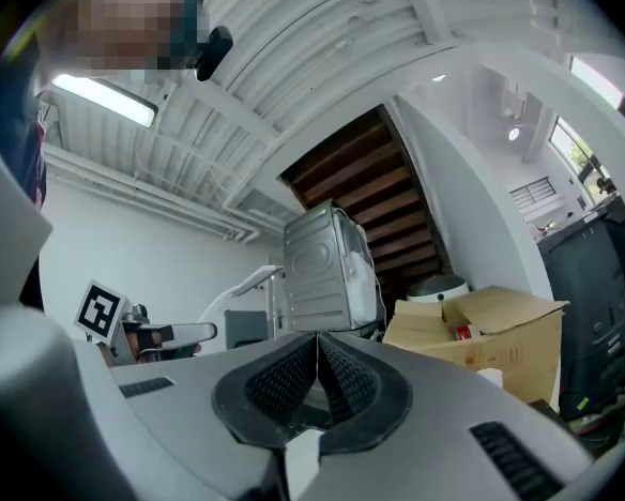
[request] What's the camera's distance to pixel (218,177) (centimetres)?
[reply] 174.3 cm.
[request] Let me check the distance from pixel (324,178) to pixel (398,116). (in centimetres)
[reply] 101.5 cm.
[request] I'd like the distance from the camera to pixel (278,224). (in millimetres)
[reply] 2370 mm.
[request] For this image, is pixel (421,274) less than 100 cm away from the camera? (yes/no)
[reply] No.
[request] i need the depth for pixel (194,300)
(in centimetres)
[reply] 177.9 cm.
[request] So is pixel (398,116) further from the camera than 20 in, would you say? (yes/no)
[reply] Yes.
